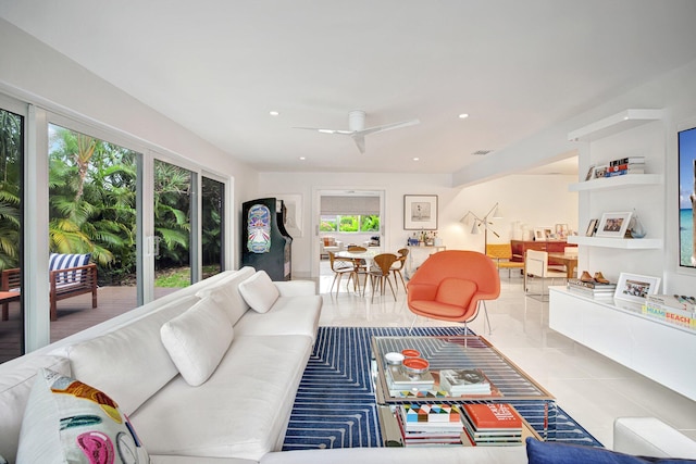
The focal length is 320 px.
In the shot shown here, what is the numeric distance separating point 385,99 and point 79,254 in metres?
2.87

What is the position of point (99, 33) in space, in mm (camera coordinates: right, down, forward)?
(-1509, -1208, 1951)

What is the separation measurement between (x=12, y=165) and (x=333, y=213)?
30.5 ft

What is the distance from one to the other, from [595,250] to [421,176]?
4.49 metres

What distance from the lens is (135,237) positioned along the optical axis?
319cm

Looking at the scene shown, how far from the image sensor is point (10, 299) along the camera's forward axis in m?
1.98

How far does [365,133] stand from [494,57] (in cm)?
134

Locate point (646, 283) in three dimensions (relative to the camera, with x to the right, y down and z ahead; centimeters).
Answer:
(243, 42, 262)

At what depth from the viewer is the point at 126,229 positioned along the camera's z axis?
3039 mm

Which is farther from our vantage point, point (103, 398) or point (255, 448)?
point (255, 448)

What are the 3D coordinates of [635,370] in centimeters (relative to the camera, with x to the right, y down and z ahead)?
(210, 101, 235)

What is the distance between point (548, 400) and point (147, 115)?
3890mm

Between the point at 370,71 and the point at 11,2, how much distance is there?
207 cm

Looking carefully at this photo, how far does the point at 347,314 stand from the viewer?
14.3 feet

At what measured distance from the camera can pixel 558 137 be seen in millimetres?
3762

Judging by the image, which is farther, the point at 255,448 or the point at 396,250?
the point at 396,250

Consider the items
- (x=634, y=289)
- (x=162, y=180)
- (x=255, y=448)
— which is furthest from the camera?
(x=162, y=180)

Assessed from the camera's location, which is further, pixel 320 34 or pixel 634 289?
pixel 634 289

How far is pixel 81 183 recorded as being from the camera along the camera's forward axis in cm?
251

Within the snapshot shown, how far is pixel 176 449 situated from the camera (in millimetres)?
1229

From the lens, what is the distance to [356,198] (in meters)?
11.1

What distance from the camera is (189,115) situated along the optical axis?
347 centimetres

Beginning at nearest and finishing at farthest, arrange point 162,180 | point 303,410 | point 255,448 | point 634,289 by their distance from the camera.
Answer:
point 255,448 < point 303,410 < point 634,289 < point 162,180
